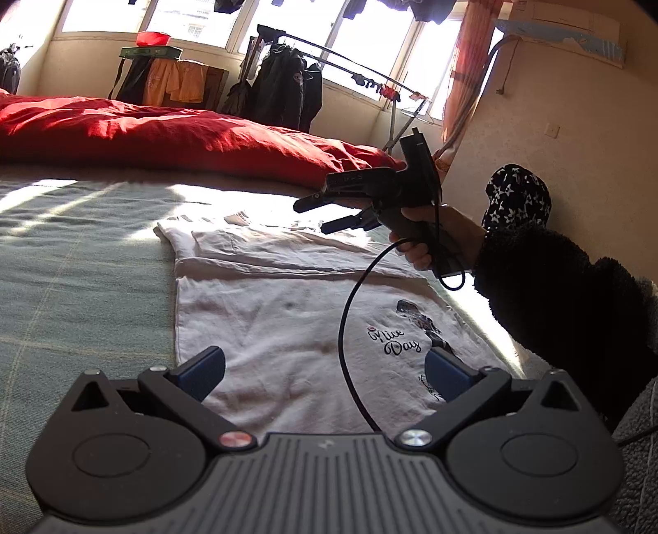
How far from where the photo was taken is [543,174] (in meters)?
1.339

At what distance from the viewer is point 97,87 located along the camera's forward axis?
1.456 m

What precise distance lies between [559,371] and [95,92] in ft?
8.732

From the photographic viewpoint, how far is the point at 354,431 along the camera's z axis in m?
0.249

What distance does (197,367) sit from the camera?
108 millimetres

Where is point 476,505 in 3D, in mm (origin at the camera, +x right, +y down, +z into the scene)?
(26, 40, 38)

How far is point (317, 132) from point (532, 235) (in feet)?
8.632

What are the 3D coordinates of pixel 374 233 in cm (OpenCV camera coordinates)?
(12.5, -11.5, 78.4)

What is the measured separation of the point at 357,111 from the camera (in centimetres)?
260.8

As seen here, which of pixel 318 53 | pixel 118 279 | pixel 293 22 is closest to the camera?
pixel 118 279

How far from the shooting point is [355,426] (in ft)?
0.832

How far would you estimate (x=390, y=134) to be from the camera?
2478 millimetres

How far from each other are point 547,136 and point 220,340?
1919 mm

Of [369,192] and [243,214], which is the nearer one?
[369,192]

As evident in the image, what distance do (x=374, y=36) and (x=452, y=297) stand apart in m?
2.840

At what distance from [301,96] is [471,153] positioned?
1166 mm

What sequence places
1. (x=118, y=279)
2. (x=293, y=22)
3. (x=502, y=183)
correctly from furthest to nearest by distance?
(x=293, y=22) → (x=502, y=183) → (x=118, y=279)

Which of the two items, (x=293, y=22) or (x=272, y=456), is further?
(x=293, y=22)

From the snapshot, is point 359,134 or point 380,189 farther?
point 359,134

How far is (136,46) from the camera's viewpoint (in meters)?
1.190

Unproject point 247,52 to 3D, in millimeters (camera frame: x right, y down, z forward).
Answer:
(-557, -1601, 1701)

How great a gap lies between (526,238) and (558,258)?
0.043 m

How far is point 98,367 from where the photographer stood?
19.9 centimetres
